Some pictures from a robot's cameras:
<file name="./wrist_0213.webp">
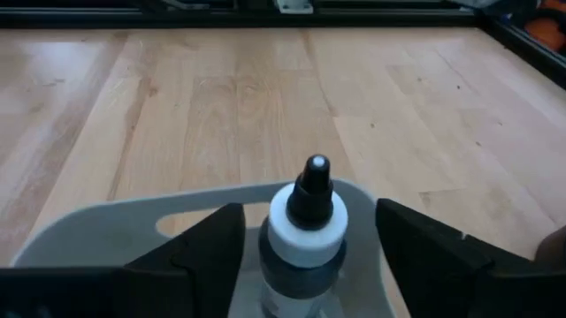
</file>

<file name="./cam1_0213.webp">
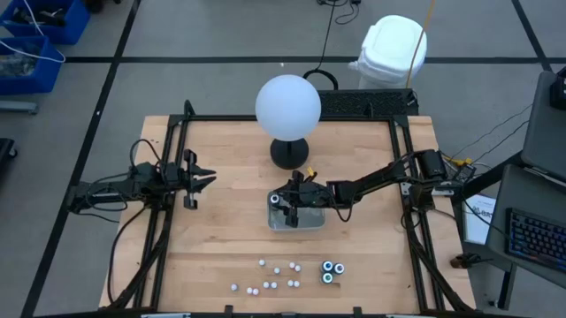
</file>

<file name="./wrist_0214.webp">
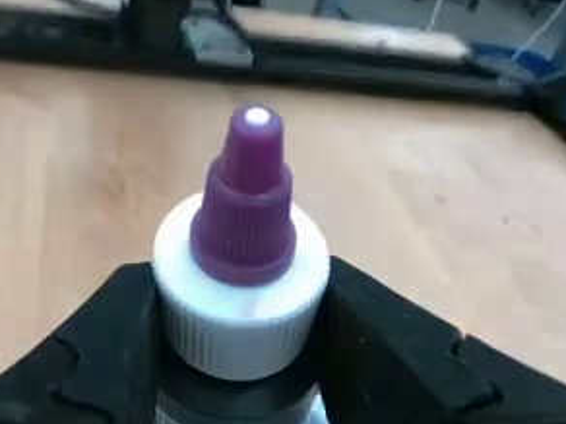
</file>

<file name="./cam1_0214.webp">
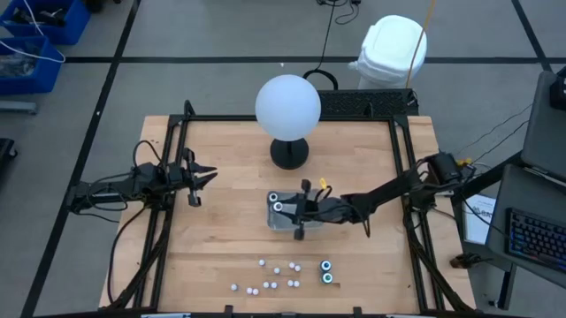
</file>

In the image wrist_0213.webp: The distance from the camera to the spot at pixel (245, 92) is thirty-one centimetres.
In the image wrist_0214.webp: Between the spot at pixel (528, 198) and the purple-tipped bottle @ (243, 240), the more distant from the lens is the spot at pixel (528, 198).
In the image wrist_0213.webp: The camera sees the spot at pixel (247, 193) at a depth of thirteen centimetres.
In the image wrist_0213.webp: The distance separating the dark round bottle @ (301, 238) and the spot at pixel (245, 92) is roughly twenty-four centimetres.
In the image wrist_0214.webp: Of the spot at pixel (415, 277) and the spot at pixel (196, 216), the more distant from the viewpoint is the spot at pixel (415, 277).
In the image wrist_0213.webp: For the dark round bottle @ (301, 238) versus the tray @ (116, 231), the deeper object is the tray.
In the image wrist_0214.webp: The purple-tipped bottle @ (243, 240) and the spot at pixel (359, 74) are fifty centimetres apart.
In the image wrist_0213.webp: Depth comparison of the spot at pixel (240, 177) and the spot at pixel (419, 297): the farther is the spot at pixel (240, 177).
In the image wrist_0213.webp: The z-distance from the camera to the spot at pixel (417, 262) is eight centimetres.
